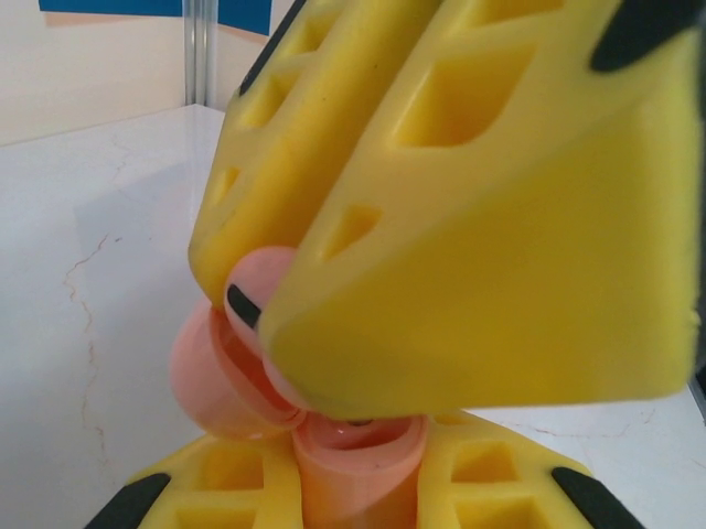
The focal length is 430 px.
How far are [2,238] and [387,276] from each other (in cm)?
41.4

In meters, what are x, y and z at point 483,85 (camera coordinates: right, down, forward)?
(0.011, -0.016, 0.038)

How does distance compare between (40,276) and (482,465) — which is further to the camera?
(40,276)

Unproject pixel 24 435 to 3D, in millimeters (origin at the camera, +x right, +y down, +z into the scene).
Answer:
(-163, 86, 212)

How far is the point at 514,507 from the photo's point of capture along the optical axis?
0.057 meters

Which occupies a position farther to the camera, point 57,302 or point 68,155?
point 68,155

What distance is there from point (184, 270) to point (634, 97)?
1.175 ft

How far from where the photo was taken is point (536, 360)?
0.117 feet

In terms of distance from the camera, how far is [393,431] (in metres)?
0.066

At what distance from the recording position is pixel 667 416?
31.2cm

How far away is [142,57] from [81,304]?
513 mm

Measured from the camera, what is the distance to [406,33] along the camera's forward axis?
0.209 feet

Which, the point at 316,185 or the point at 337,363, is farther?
the point at 316,185

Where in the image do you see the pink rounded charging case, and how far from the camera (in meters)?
(355, 453), 0.062 meters

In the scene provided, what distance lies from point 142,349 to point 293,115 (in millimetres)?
259

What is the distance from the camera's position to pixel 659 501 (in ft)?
0.822

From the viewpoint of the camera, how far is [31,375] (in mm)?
241

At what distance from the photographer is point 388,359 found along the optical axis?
0.037 metres
